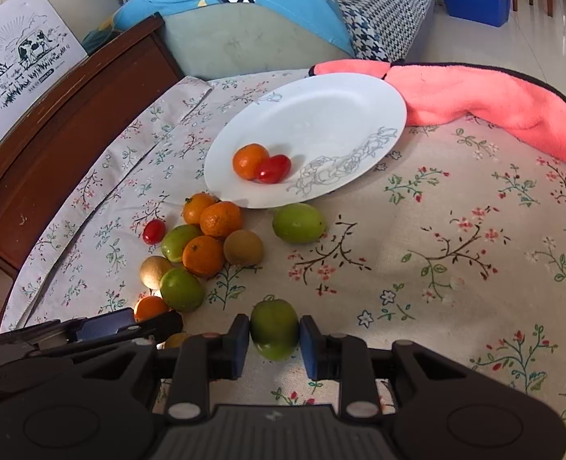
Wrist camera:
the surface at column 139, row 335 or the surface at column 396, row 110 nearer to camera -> the surface at column 139, row 335
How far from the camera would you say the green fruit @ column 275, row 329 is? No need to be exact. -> 13 cm
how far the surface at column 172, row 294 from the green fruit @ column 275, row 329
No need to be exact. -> 10 cm
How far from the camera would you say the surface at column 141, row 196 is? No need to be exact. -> 34 cm
